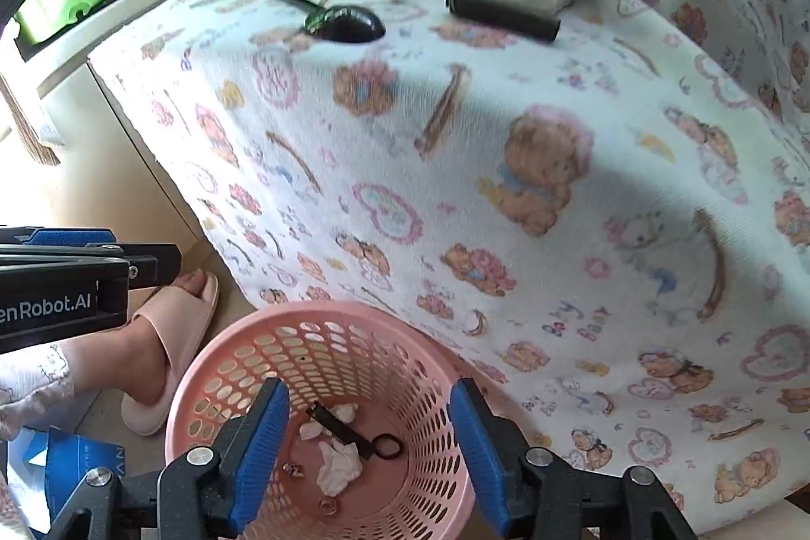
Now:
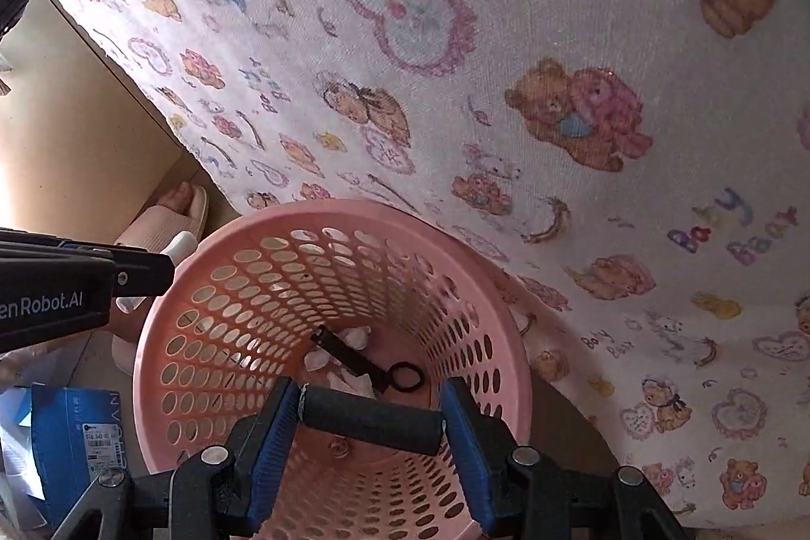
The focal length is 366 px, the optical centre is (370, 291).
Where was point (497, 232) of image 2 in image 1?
[448, 329]
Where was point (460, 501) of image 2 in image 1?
[430, 530]
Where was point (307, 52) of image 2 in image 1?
[328, 215]
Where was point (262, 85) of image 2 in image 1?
[293, 223]
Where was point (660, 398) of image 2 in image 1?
[586, 444]
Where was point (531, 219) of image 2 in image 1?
[466, 322]
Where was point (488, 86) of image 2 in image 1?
[431, 252]
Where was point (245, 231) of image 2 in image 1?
[264, 320]
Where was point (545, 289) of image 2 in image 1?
[487, 367]
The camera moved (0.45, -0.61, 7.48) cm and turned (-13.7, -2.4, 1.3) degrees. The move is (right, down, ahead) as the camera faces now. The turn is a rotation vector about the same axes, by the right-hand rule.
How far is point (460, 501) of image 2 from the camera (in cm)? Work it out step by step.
Match in image 1: (430, 530)
Lens distortion: too large to triangulate
Depth ≈ 18.9 cm
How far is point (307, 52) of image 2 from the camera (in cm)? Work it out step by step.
Match in image 1: (328, 215)
Lens distortion: too large to triangulate
Depth ≈ 9.7 cm
